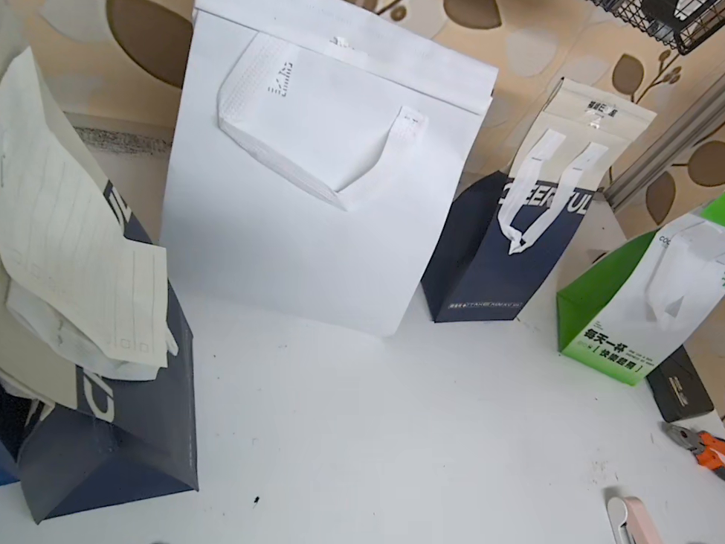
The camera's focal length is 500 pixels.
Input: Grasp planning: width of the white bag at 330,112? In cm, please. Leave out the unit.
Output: 22.2
